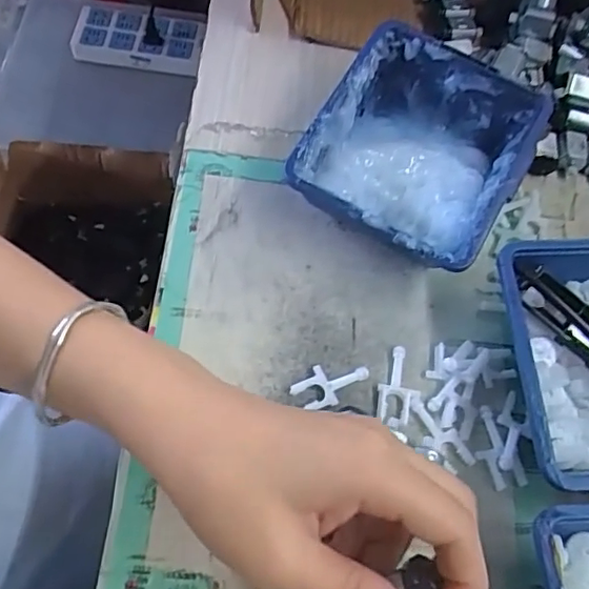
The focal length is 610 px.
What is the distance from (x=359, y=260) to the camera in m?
0.345

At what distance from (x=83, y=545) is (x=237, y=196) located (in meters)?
0.225

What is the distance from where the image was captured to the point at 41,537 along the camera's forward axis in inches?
13.69

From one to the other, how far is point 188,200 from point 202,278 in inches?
2.07

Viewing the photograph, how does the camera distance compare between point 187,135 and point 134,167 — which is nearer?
point 187,135

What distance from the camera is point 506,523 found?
28.7 cm

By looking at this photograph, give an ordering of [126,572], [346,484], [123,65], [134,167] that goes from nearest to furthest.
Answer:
[346,484], [126,572], [134,167], [123,65]

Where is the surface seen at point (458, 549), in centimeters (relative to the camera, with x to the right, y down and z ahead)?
(5.3, 8.2, 19.5)

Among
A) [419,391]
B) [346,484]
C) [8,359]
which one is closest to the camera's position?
[346,484]

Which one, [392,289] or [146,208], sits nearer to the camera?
[392,289]

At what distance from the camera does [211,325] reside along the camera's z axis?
317 mm

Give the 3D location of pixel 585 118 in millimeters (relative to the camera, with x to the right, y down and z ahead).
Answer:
(190, -115, 397)

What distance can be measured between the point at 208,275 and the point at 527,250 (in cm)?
16.5

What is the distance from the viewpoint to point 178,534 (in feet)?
0.879

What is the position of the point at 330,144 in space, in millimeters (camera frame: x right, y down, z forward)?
(20, -83, 334)

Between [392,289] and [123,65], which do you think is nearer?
[392,289]

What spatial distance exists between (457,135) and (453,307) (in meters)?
0.111

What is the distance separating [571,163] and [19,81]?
2.715ft

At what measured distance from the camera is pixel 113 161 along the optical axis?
2.353ft

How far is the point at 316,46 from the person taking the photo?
0.422 m

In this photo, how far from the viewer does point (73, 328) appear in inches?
8.72

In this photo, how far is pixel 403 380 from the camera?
1.023 feet

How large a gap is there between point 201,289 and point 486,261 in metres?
0.167
